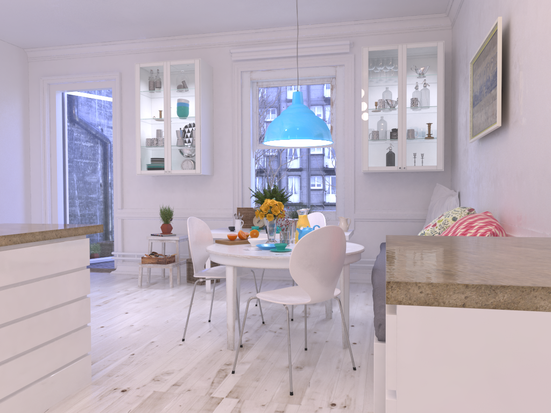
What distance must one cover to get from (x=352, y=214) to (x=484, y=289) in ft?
15.1

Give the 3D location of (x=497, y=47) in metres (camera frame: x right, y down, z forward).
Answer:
(1.29, -0.92, 2.77)

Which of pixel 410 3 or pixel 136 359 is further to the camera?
pixel 410 3

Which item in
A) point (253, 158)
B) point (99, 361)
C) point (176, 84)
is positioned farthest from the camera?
point (253, 158)

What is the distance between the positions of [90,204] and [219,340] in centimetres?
432

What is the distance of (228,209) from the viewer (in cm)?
578

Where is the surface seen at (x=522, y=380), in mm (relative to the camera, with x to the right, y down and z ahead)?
(449, 317, 869)

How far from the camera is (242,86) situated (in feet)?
18.8

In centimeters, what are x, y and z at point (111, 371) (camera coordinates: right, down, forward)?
(-94, 94, 273)

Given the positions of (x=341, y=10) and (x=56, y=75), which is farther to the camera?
(x=56, y=75)

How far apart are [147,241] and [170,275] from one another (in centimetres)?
106

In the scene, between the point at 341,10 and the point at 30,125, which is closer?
the point at 341,10

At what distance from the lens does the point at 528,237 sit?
1.78m

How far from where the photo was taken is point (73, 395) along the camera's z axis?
240cm

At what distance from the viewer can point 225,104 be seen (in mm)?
5756

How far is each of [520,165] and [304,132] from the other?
1.51m

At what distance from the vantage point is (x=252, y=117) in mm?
5815

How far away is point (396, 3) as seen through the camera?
4831mm

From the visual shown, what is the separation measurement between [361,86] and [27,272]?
3841 mm

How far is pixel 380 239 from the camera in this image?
5.39m

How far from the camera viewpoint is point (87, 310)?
2555 millimetres

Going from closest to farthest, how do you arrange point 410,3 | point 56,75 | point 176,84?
1. point 410,3
2. point 176,84
3. point 56,75

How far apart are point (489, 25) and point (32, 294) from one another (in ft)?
10.7
